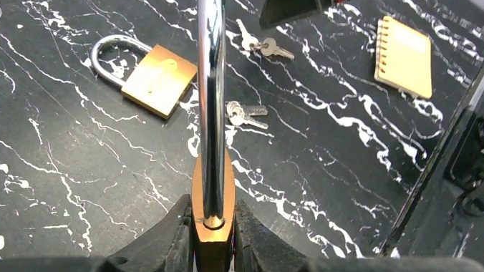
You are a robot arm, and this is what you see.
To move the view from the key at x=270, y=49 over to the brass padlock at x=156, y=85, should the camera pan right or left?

Left.

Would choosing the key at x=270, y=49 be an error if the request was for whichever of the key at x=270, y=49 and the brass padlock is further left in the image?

Yes.

